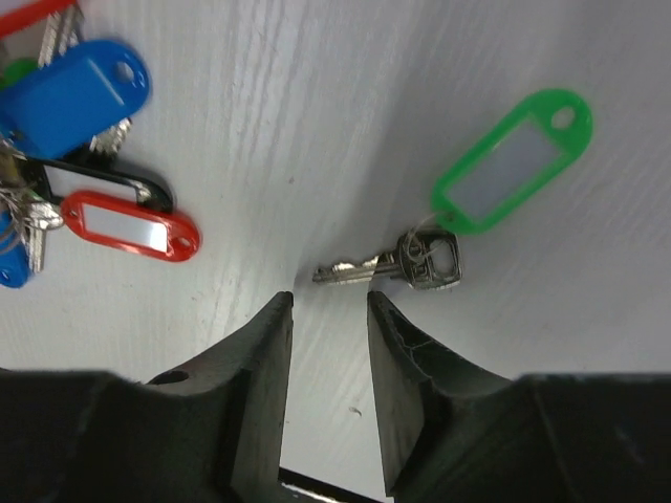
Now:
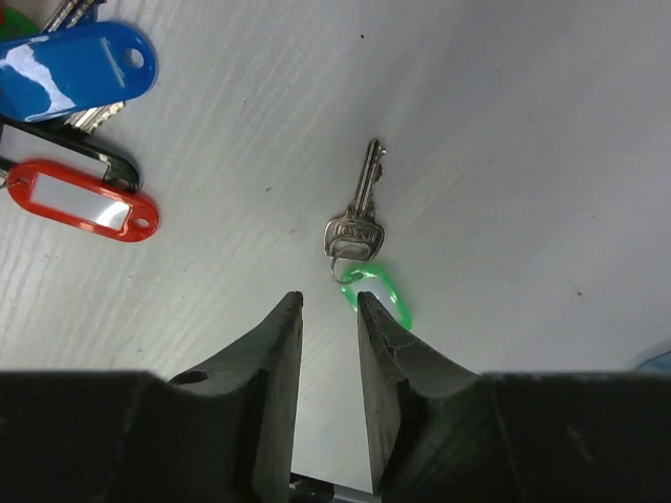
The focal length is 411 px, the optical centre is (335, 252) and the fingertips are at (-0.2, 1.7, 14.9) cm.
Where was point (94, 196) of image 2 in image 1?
[133, 220]
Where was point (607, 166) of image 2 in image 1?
out of view
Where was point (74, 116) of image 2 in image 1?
[95, 144]
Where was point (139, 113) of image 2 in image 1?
[149, 129]
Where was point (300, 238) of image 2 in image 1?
[341, 230]
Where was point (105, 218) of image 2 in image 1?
[150, 240]
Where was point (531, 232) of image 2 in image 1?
out of view
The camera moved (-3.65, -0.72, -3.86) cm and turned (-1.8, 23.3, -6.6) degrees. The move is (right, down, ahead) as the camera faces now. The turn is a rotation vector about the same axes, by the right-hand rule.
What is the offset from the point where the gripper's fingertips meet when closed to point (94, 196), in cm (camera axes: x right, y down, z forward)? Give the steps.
Same point in image 1: (133, 220)
Lens distortion: small
Without the rotation = (133, 220) rotated by (1.8, -23.3, 6.6) degrees = (-138, 148)
Disparity in x = -138 - 94 = -232 px
Pixels from centre = -138 - 335 = -473 px
Depth = (focal length × move right - pixels from centre × move ahead) / disparity = (411 × (-3.65) - (-473) × (-3.86)) / (-232) = (-1500.15 - 1825.78) / (-232) = -3325.93 / (-232) = 14.3 cm
Right of the camera = (x - centre x) × depth / focal length = (94 - 335) × 14.3 / 411 = -8.4 cm
Down from the camera = (y - centre y) × depth / focal length = (196 - 252) × 14.3 / 411 = -1.9 cm
From the fingertips = (right, down, depth) - fingertips = (-8.4, -1.9, 14.3) - (-0.2, 1.7, 14.9) = (-8.2, -3.6, -0.6) cm
If I closed now, would that point be between the fingertips? no
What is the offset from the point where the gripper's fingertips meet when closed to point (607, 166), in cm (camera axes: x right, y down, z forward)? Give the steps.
Same point in image 1: out of view, so can't triangulate
Estimated depth ≈ 16.3 cm
Right of the camera ≈ 11.0 cm
Down from the camera ≈ -3.5 cm
From the fingertips = (right, down, depth) - fingertips = (11.0, -3.5, 16.3) - (-0.2, 1.7, 14.9) = (11.2, -5.2, 1.4) cm
If I closed now, would that point be between the fingertips? no
